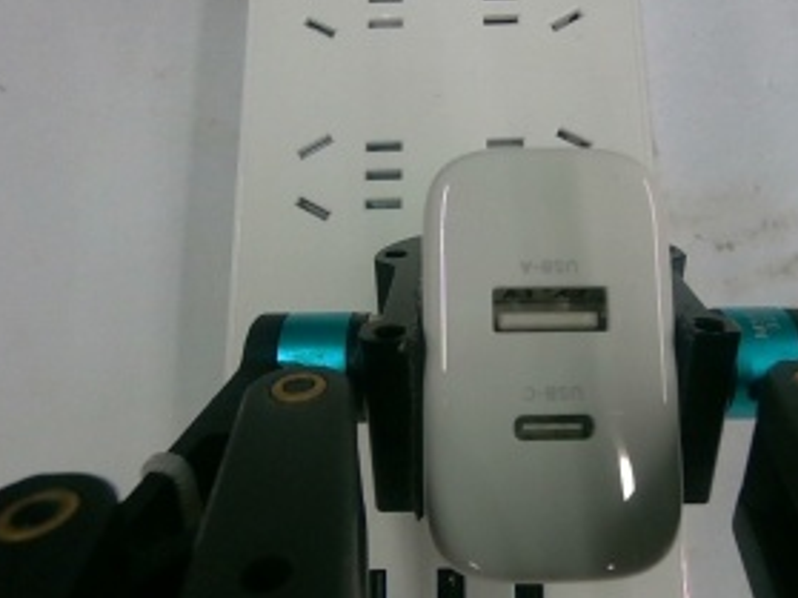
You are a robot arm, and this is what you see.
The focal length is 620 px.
Q1. A point further along the ray from the adapter past the power strip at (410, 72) lies on which side of the power strip, right or left?
A1. left

Q2. When the adapter is spotted after the power strip during a straight side-to-side glance across the photo, toward which side, right or left, is the glance moving?
A2. right

Q3. Ranked by vertical place in the image, with rank 1 nearest the top edge, which of the adapter or the power strip has the higher-numbered rank?
A3. the adapter

Q4. In a depth visualization where nearer surfaces are drawn brighter, which would appear brighter, the power strip or the adapter?
A4. the adapter

